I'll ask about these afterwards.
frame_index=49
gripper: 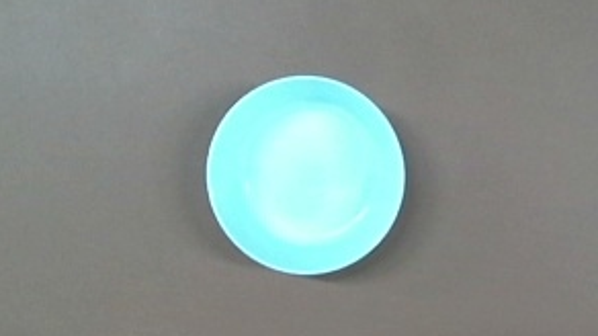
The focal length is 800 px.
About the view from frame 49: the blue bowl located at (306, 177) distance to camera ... 0.518 m.
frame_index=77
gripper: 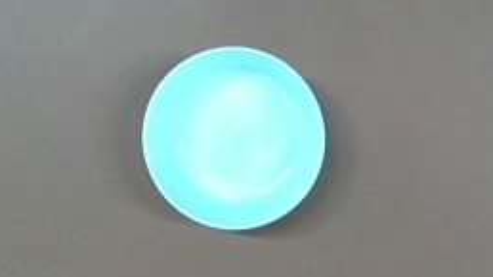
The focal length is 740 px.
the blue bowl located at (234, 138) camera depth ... 0.524 m.
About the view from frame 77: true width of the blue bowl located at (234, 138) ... 0.126 m.
